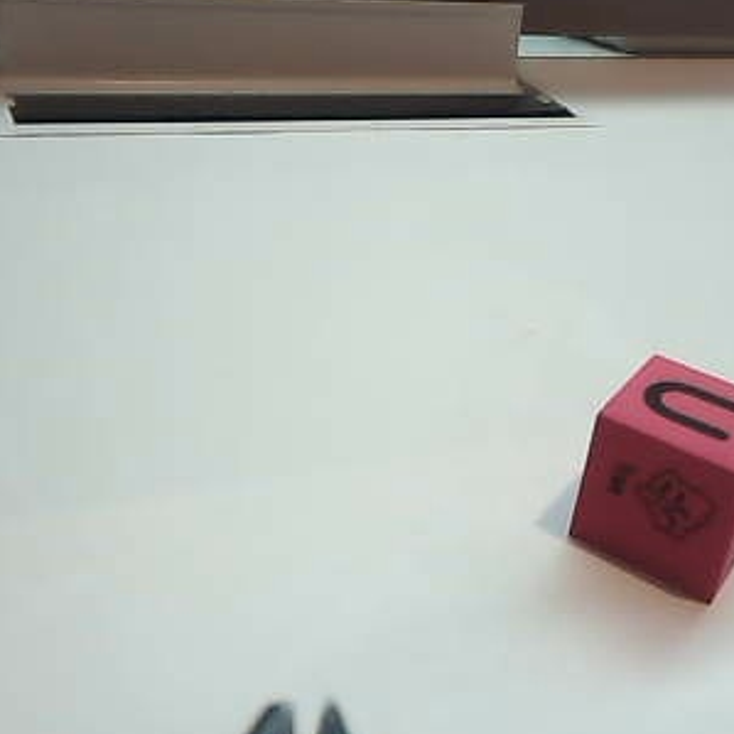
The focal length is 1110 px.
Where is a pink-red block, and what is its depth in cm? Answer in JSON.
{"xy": [688, 445], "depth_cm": 34.0}
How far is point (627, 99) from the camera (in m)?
0.833
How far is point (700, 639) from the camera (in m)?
0.340
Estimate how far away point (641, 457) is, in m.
0.347
